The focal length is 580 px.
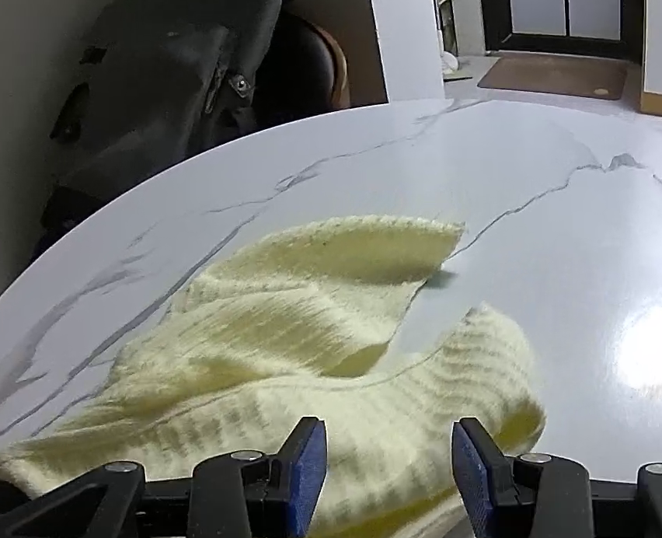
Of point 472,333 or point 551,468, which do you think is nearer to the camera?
point 551,468

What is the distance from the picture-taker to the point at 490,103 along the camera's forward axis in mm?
459

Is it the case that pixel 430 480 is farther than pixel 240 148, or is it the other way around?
pixel 240 148

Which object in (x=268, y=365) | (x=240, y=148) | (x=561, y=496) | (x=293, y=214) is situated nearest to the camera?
(x=561, y=496)

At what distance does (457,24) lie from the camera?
2.417 m

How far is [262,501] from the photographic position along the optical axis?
0.090 m

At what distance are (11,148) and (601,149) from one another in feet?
2.802

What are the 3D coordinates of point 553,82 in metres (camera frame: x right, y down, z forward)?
(0.882, -0.767, 2.122)

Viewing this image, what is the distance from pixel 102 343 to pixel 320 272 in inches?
5.46

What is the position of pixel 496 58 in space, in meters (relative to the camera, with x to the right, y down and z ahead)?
(0.727, -0.961, 2.414)

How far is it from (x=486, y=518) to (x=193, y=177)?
417mm

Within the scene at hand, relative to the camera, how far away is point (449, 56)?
93.64 inches

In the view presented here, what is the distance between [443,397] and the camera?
18.5cm

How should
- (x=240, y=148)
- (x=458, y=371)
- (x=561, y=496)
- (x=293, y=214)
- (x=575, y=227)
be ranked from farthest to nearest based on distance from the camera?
(x=240, y=148) > (x=293, y=214) > (x=575, y=227) > (x=458, y=371) > (x=561, y=496)

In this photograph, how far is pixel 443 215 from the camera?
345mm

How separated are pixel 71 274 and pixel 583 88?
213.3 centimetres

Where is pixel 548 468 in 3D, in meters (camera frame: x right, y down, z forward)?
(0.036, 0.034, 0.088)

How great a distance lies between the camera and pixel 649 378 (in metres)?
0.219

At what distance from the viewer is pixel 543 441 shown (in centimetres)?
21.0

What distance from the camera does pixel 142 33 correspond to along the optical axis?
779mm

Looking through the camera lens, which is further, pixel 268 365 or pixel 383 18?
pixel 383 18

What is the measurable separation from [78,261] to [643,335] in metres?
0.373

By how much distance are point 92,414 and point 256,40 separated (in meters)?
0.641
